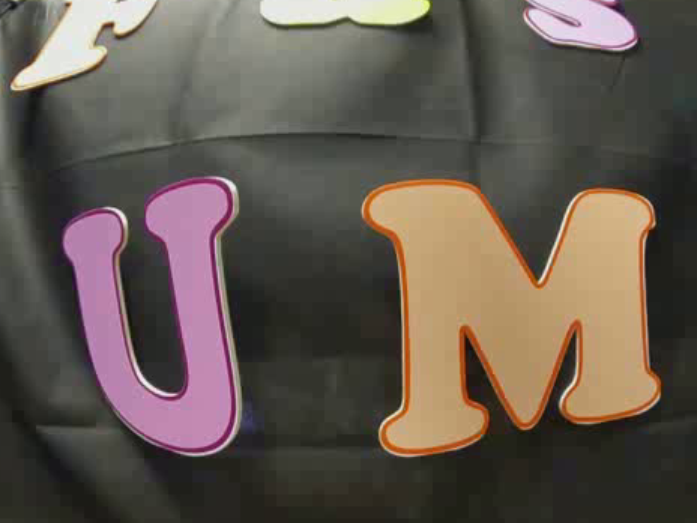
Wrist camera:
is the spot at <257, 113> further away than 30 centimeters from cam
yes
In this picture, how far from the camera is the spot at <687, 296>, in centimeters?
47.3 centimeters
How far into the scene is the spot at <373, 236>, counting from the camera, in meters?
0.484 meters
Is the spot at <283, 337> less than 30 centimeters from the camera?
no
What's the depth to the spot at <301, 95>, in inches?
20.8 inches
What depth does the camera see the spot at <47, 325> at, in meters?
0.492 meters
